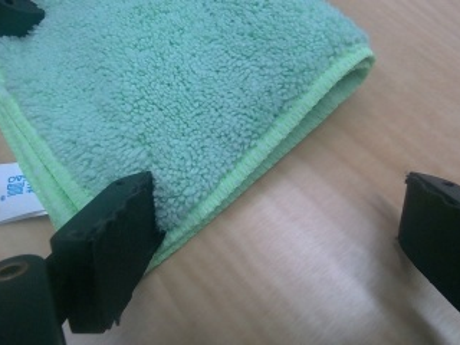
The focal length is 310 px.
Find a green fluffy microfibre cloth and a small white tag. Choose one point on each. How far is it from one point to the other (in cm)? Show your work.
Green fluffy microfibre cloth: pixel (180, 89), depth ≈ 10.1 cm
Small white tag: pixel (13, 203), depth ≈ 10.6 cm
Gap across the image ≈ 6.9 cm
Depth gap = 10.6 - 10.1 = 0.5 cm
Straight-line distance = √(gap across the image² + depth gap²) = √(6.9² + 0.5²) = 6.9 cm
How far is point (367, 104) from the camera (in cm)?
12.6
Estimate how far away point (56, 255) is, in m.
0.060
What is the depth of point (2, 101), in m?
0.108
